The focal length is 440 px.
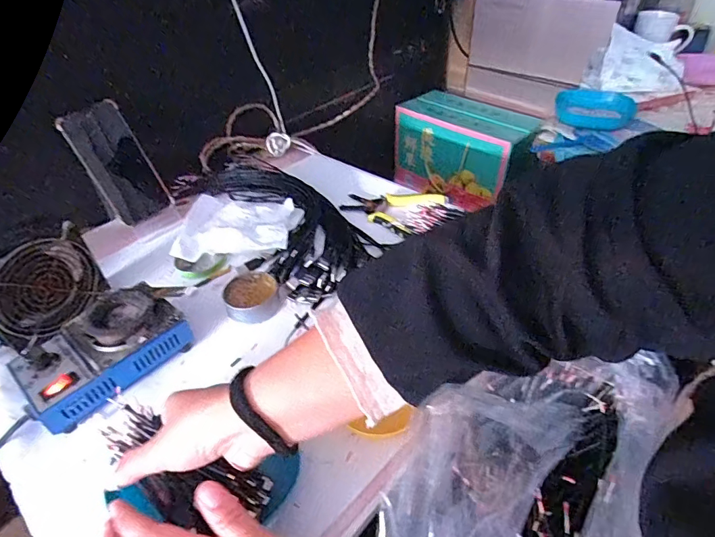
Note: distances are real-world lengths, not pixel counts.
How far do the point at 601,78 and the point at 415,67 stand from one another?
0.485 m

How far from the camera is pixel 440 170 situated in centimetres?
109.7

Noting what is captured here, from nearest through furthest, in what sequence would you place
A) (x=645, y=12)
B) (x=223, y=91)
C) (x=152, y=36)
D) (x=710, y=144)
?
(x=710, y=144) → (x=152, y=36) → (x=223, y=91) → (x=645, y=12)

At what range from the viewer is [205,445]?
0.942ft

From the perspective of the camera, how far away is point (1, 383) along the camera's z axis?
45.4cm

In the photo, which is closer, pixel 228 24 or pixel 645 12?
pixel 228 24

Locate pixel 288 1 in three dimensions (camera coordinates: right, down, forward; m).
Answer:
(-0.133, -0.512, 0.839)

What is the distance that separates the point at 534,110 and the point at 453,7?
1.061 ft

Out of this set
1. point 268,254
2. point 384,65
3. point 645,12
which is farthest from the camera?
point 384,65

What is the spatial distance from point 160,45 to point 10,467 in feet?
1.930

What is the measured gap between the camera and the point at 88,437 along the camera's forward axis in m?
0.410

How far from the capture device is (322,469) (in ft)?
1.236

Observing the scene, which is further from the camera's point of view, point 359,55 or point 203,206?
point 359,55

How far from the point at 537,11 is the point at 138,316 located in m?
1.008

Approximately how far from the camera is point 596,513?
277 mm

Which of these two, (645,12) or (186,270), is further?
(645,12)

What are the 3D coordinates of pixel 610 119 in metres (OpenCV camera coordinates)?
(0.454, -0.267, 0.784)

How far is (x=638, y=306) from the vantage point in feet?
0.744

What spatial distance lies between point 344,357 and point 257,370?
0.208ft

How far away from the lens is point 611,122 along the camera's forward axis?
2.552 ft

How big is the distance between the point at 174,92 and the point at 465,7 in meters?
0.732

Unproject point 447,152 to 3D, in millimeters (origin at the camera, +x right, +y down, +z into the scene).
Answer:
(217, -281, 1058)

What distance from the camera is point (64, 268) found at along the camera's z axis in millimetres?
499
